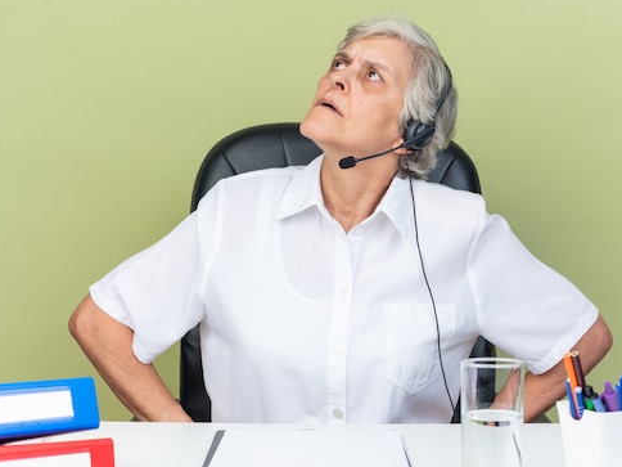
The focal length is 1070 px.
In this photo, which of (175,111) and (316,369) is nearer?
(316,369)

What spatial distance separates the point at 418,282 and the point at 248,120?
733 millimetres

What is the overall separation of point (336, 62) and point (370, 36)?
82 millimetres

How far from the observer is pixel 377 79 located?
2.01 metres

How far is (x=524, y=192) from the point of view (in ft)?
8.17

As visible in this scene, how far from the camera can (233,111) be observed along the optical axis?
8.15 feet

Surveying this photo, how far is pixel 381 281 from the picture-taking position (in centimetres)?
192

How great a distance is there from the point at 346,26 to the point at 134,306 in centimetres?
91

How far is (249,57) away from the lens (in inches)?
97.6

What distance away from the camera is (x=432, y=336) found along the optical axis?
1914 millimetres

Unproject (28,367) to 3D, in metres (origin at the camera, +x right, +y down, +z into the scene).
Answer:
(-0.65, 0.31, 2.51)

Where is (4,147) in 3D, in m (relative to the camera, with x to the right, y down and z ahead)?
(-0.70, -0.20, 2.48)

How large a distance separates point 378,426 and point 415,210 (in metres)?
0.60

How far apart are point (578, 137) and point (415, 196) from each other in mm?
628

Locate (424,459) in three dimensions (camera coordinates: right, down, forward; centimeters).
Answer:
(14, 27, 130)

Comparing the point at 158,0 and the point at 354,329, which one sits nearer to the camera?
the point at 354,329

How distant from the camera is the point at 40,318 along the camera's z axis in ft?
8.22

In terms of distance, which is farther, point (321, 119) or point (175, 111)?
point (175, 111)

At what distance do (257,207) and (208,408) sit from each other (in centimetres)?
41

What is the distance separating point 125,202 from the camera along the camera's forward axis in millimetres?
2489

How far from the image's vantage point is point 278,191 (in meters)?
2.02
